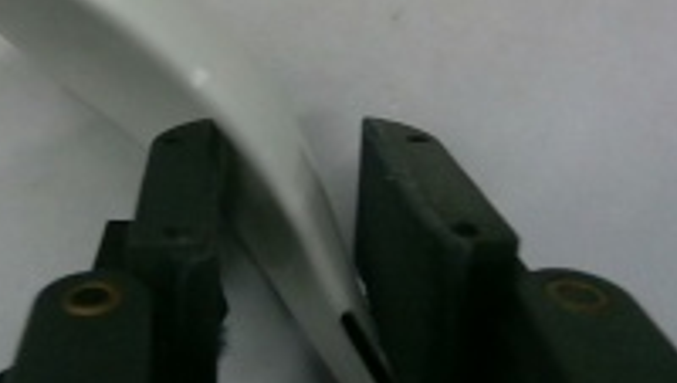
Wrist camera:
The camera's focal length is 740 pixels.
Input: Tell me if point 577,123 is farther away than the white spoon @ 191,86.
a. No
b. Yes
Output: b
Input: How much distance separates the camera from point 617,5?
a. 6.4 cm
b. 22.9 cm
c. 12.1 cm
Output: c
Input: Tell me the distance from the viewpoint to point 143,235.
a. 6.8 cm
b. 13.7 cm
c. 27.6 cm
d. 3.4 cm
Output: a
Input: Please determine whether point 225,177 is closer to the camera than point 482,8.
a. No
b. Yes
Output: b
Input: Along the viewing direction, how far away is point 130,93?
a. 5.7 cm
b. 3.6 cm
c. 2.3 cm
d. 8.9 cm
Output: d
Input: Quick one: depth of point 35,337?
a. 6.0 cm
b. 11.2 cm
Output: a
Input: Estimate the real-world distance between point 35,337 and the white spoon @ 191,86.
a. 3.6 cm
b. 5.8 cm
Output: a
